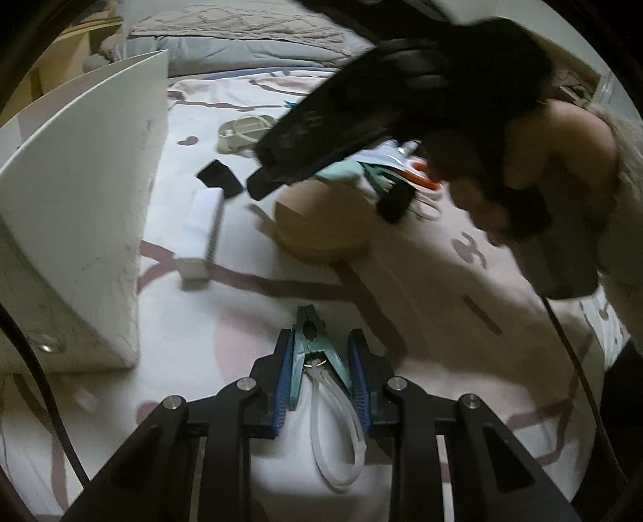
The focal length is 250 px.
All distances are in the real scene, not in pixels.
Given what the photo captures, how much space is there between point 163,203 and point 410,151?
0.791ft

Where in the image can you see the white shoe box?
[80, 209]

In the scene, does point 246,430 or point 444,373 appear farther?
point 444,373

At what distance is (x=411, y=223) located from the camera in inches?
6.95

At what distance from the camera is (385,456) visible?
0.090 m

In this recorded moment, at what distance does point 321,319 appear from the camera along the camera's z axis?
0.121 m

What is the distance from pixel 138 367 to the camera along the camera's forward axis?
9.6cm

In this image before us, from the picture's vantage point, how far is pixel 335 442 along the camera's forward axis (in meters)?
0.093

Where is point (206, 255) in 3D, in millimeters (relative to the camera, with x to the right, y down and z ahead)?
(-58, -10, 119)

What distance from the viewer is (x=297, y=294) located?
0.440 feet

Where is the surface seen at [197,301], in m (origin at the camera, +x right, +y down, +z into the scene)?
(-0.066, 0.014, 0.122)

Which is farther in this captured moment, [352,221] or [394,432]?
[352,221]

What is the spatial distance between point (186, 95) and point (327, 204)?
0.326 metres

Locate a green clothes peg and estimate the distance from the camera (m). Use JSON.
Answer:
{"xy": [312, 341], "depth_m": 0.112}

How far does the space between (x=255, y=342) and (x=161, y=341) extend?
0.052m

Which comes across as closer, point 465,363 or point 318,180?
point 465,363

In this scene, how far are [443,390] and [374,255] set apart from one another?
0.092m

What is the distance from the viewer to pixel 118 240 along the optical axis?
9.5 centimetres

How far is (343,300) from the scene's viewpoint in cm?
13.5
